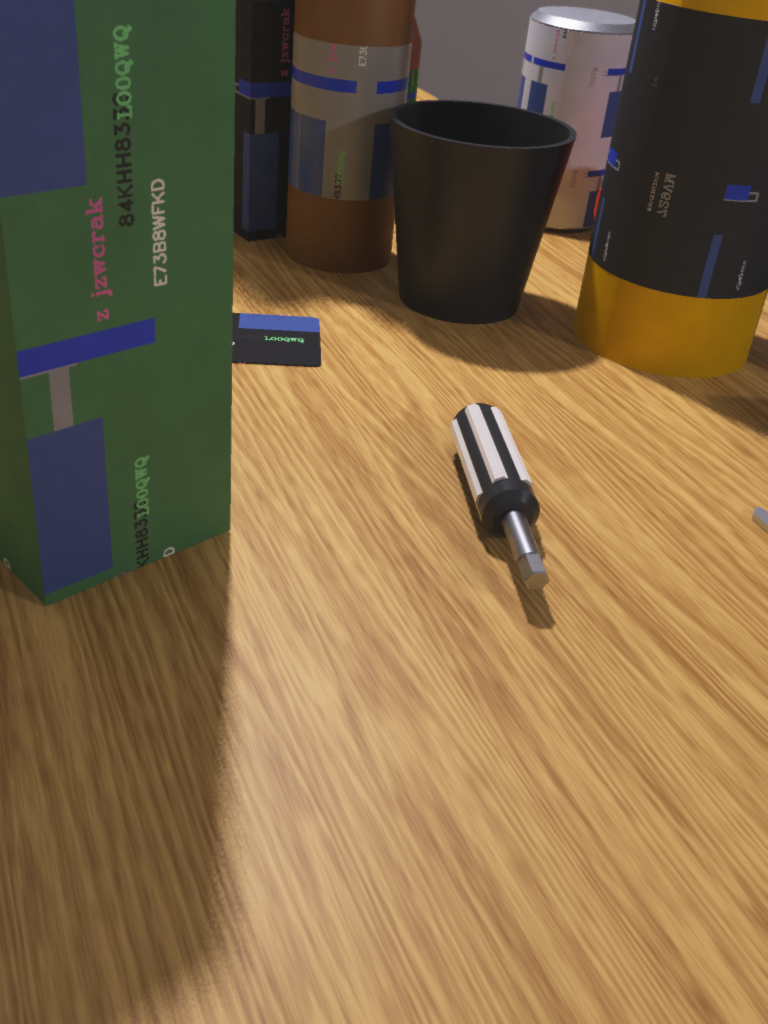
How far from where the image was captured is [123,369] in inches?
11.54

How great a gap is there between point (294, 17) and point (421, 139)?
0.422ft

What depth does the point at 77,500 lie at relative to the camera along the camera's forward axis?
303 mm

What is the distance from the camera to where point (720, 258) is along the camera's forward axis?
0.46 meters

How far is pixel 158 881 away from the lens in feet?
0.78

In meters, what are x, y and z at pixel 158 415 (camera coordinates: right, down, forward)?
(-0.067, -0.029, 0.310)

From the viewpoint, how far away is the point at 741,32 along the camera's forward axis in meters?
0.41

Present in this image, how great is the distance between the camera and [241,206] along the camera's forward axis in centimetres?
58.8

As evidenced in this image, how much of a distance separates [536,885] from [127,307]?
0.18m

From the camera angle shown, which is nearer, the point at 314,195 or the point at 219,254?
the point at 219,254

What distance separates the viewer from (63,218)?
0.26m

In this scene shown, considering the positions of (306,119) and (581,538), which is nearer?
(581,538)

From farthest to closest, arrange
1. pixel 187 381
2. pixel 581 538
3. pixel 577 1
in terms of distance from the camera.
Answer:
pixel 577 1 > pixel 581 538 > pixel 187 381

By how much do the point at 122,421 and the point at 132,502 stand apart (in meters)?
0.03

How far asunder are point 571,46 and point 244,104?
0.631 ft

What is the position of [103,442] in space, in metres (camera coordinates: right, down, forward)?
(-0.081, -0.020, 0.300)

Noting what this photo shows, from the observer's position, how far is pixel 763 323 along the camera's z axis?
560mm
